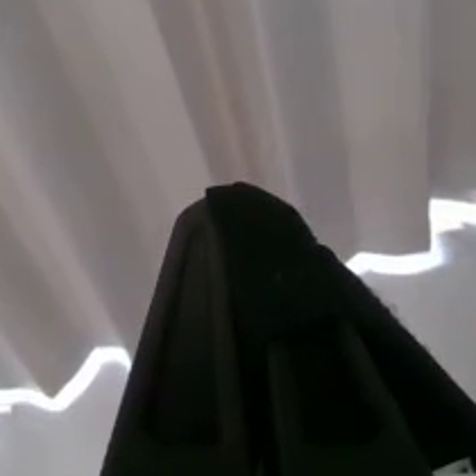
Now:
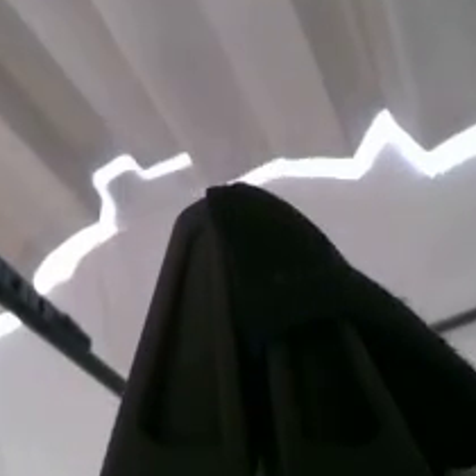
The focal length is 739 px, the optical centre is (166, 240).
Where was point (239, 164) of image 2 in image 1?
hidden
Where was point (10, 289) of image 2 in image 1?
out of view
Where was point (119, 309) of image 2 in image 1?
out of view
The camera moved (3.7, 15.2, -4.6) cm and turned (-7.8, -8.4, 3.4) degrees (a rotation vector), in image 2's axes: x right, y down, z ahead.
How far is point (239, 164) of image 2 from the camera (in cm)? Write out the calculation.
Same point in image 1: hidden, so can't triangulate
Depth ~ 142.5 cm
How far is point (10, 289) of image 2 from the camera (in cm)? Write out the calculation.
Same point in image 1: out of view, so can't triangulate
Depth ~ 76.6 cm
